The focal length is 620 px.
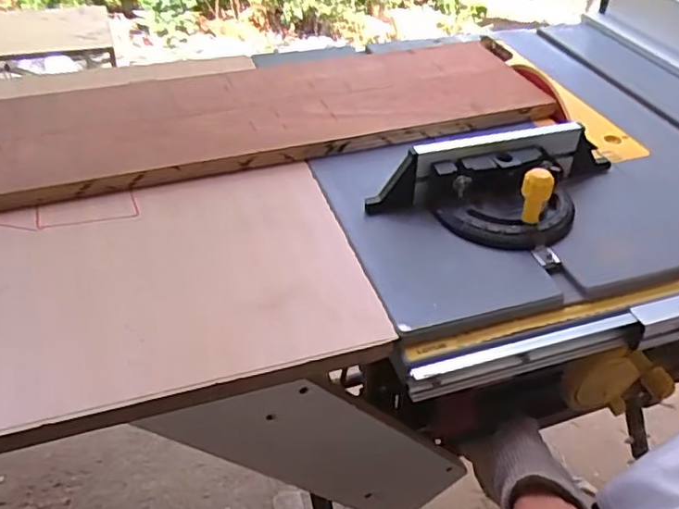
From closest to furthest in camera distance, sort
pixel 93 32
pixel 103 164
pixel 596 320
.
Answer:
pixel 596 320
pixel 103 164
pixel 93 32

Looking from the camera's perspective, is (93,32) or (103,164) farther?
(93,32)

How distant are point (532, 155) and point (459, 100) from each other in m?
0.148

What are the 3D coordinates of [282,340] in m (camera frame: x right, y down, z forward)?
(-0.042, 0.064, 0.465)

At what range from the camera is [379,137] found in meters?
0.670

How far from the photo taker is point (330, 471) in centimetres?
63.1

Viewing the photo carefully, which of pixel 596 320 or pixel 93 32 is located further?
pixel 93 32

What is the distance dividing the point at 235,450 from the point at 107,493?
30.61 inches

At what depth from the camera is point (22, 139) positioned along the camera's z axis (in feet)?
1.995

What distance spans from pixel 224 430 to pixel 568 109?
1.764ft

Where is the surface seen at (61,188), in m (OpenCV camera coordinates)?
(-0.247, -0.059, 0.563)

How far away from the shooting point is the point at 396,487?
0.702 meters

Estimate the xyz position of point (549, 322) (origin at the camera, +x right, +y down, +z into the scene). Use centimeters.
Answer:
(17.4, 5.6, 51.0)

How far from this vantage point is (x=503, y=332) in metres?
0.502

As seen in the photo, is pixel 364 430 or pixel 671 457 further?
pixel 364 430

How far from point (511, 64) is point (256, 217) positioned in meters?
0.437

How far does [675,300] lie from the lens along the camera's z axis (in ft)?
1.747

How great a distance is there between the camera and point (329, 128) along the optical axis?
2.174 ft

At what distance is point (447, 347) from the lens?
487 mm

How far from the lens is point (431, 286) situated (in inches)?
20.38

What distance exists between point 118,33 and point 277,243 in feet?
7.354

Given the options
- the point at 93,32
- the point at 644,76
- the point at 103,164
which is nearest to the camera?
the point at 103,164

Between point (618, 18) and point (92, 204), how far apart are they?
33.69 inches
